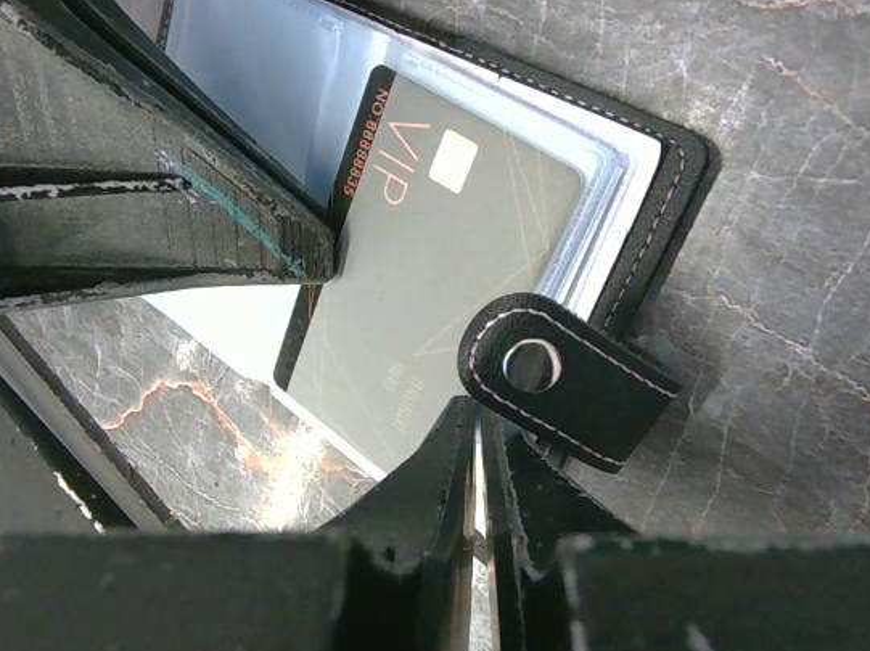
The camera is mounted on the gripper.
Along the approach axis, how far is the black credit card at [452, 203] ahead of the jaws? about 0.031 meters
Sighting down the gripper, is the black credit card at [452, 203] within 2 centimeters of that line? no
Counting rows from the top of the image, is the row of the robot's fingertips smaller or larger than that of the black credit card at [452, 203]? larger
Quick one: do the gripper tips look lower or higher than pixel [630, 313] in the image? lower
